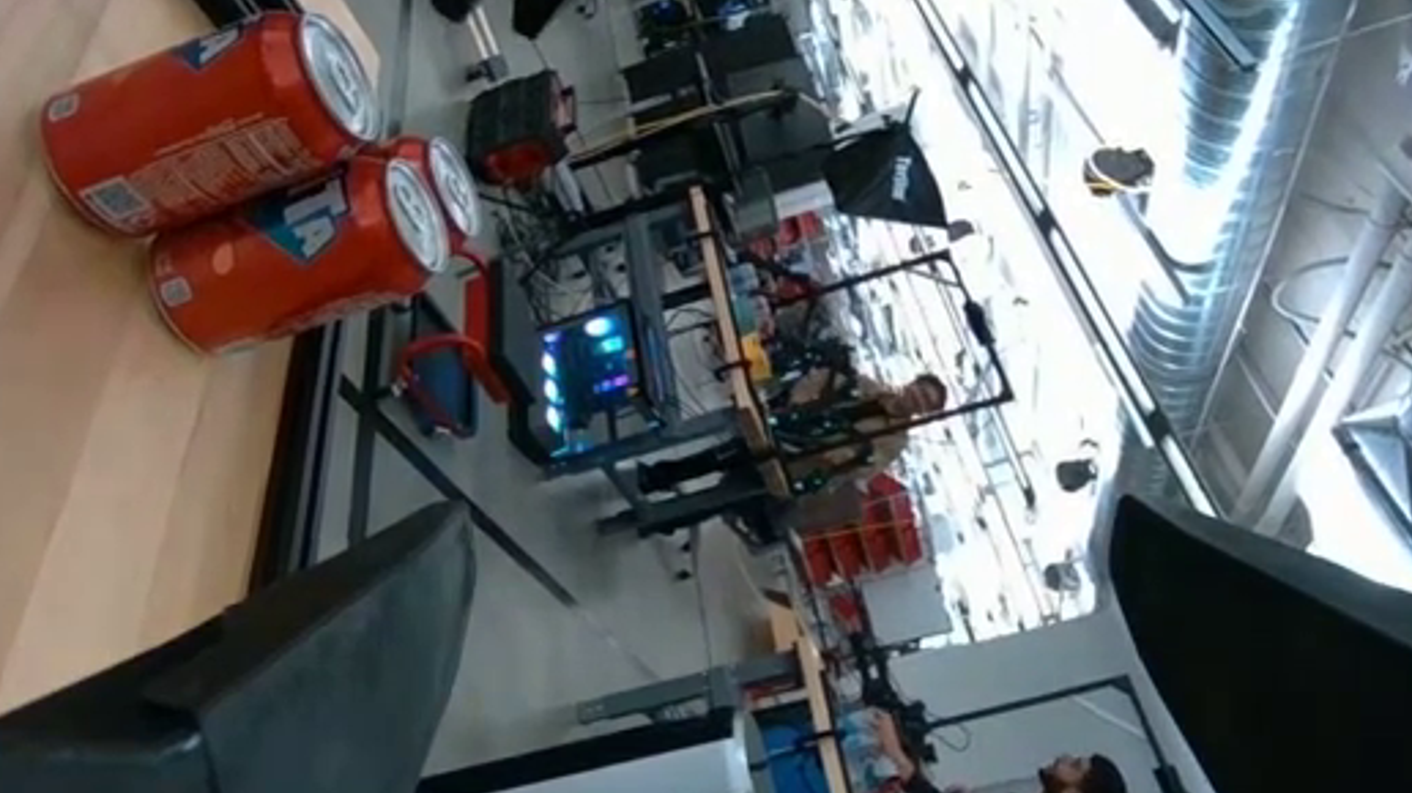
Compute the real length of the red can seen at (239, 165). Answer in inches.

5.2 inches

